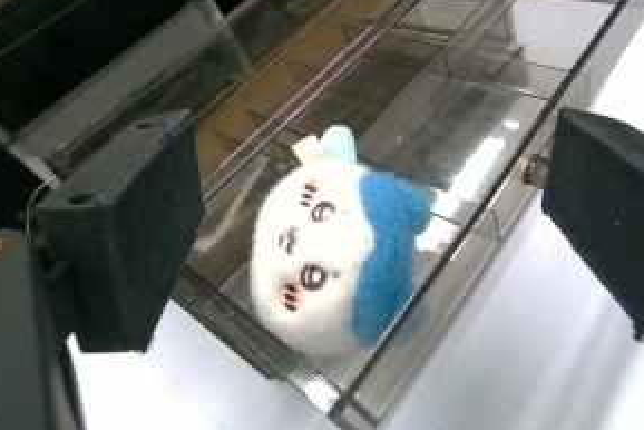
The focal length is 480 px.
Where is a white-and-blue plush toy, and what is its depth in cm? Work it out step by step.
Location: (342, 221)
Edges: (268, 328), (399, 179)
Apparent size = sqrt((399 - 268)^2 + (328 - 179)^2) = 198 px
True size: about 6.2 cm
Distance from the camera = focal length * true size / apparent size = 480 * 6.2 / 198 = 15.0 cm
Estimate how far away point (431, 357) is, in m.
0.212
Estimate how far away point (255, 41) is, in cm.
31.3
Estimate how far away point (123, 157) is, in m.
0.084
